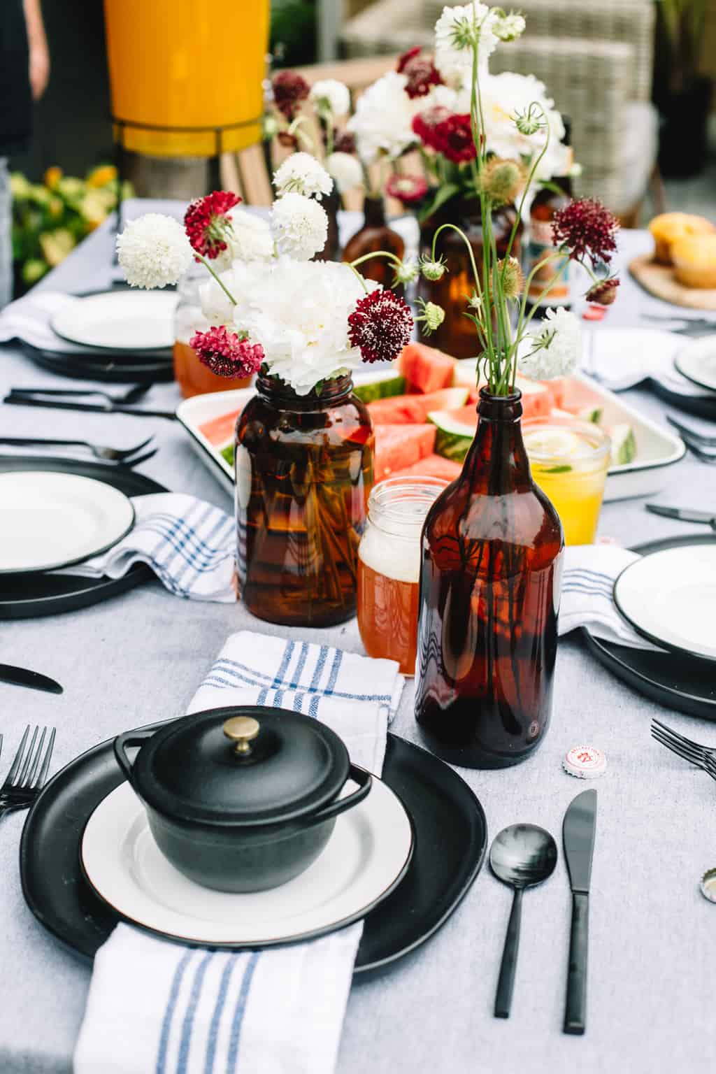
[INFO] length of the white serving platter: 49 cm
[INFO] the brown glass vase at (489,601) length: 25 cm
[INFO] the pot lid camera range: 107 cm
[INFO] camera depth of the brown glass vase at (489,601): 123 cm
